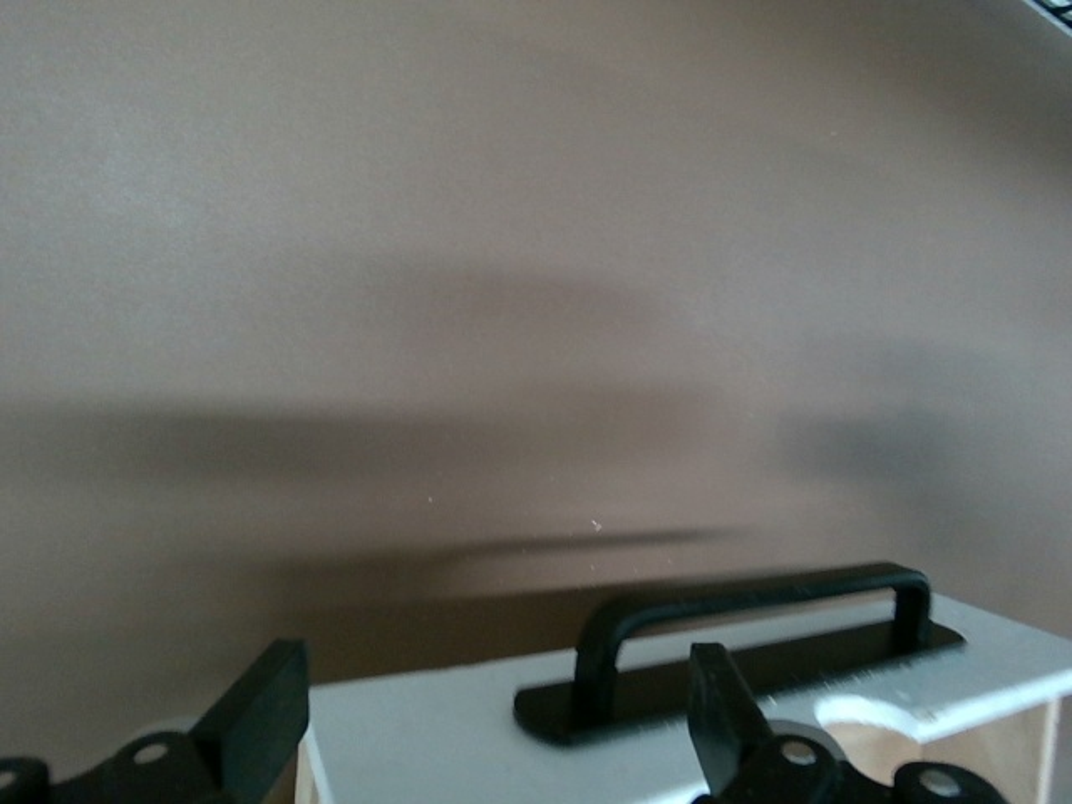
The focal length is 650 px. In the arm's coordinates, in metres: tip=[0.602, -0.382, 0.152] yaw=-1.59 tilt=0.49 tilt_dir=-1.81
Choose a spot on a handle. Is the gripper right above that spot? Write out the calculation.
Handle: pixel (620, 618)
Spot straight below the gripper: (360, 489)
Offset right in the image ≈ 0.045 m
Offset up in the image ≈ -0.009 m
Image right, in the arm's axes = (cos(yaw), sin(yaw)) = (cos(-1.59), sin(-1.59)) = (-0.019, -1.000)
Image up, in the arm's axes = (-sin(yaw), cos(yaw)) = (1.000, -0.019)
Move = offset right × image right + offset up × image up = 0.045 × (-0.019, -1.000) + (-0.009) × (1.000, -0.019) = (-0.010, -0.045) m
New position = tip + move = (0.602, -0.382) + (-0.010, -0.045) = (0.592, -0.427) m
Length of the move = √((-0.010)² + (-0.045)²) = 0.046 m
Lined up (within 0.02 m)? 0.046 ≥ 0.02, so no
